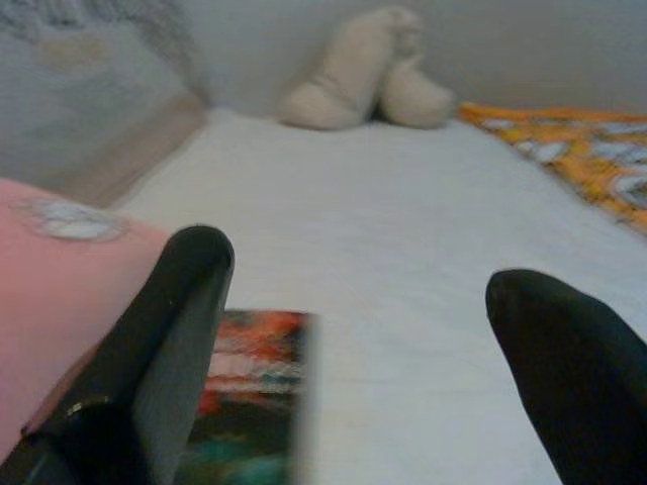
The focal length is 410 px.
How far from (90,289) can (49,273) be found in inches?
1.00

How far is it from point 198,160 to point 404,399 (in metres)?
0.658

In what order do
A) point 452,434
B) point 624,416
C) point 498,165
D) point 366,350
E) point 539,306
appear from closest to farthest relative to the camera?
point 624,416
point 539,306
point 452,434
point 366,350
point 498,165

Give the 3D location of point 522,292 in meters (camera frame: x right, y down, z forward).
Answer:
(0.043, 0.011, 0.090)

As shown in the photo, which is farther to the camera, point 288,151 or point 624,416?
point 288,151

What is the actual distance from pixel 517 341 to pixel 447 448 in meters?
0.224

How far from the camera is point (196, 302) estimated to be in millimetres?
76

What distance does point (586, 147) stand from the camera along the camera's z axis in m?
0.930

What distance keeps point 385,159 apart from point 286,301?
0.520 meters

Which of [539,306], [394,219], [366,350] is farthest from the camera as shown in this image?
[394,219]

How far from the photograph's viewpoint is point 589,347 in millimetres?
69

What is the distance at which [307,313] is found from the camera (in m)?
0.394

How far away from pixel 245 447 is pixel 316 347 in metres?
0.108

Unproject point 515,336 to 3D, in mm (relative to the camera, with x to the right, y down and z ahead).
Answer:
(42, 21, 92)

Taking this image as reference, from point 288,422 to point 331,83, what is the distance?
0.941 m

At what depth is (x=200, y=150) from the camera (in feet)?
2.857

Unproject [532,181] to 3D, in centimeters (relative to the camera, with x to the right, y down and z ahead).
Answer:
(38.8, -11.6, 77.1)

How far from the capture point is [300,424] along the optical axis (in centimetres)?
28.4

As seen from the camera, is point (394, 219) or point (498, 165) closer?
point (394, 219)

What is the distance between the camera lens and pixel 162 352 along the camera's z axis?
6.2 cm

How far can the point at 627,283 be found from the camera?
1.554ft

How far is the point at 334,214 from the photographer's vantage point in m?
0.610
